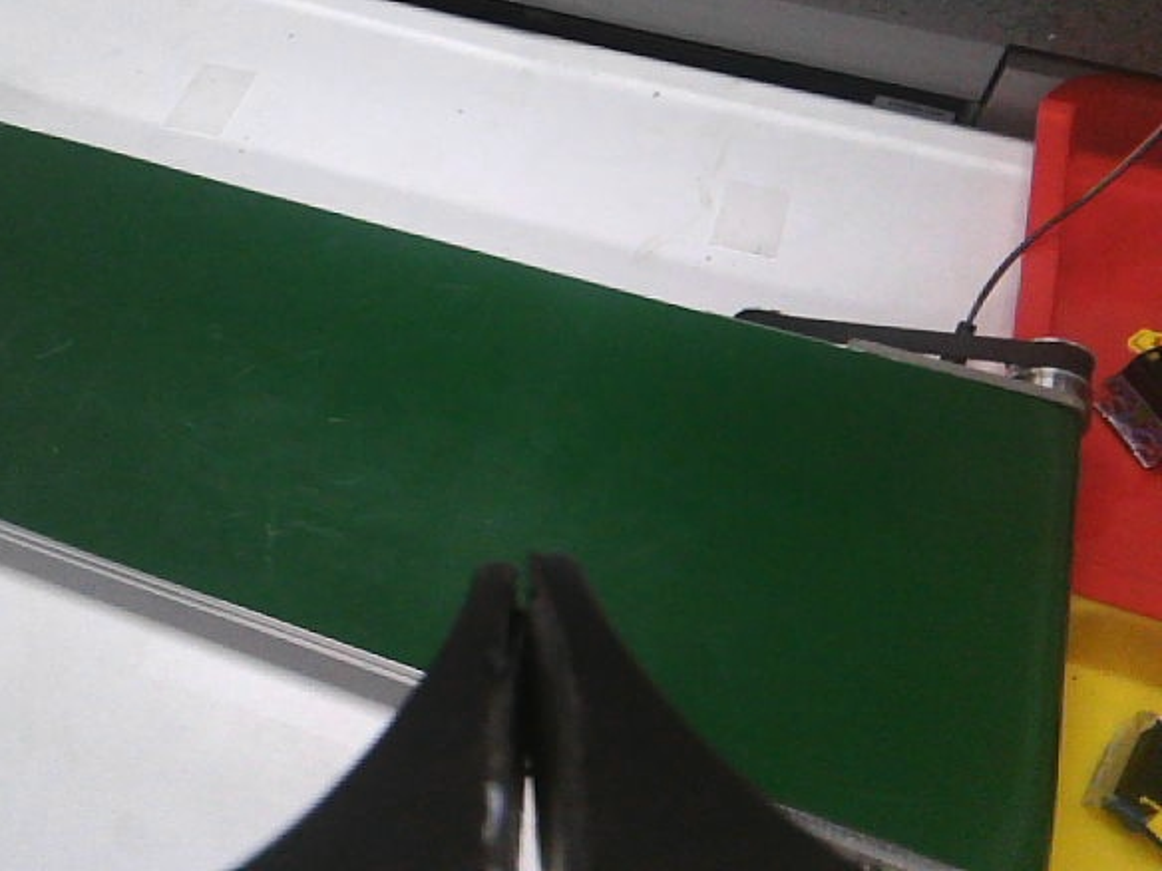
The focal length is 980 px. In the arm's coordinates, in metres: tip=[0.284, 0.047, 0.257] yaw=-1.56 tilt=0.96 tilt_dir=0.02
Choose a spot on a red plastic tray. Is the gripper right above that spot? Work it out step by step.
Red plastic tray: at (1089, 279)
Going straight down, the gripper lands at: (553, 860)
Error right in the image: about 0.235 m
Error up in the image: about 0.230 m
Image right, in the arm's axes = (cos(yaw), sin(yaw)) = (cos(-1.56), sin(-1.56)) = (0.011, -1.000)
Image up, in the arm's axes = (-sin(yaw), cos(yaw)) = (1.000, 0.011)
Move = error right * image right + error up * image up = 0.235 * (0.011, -1.000) + 0.230 * (1.000, 0.011) = (0.233, -0.232) m
Goal = tip + move = (0.284, 0.047) + (0.233, -0.232) = (0.517, -0.185) m
Distance to move = sqrt(0.233^2 + (-0.232)^2) = 0.329 m
Lined up (within 0.02 m)? 0.329 >= 0.02, so no
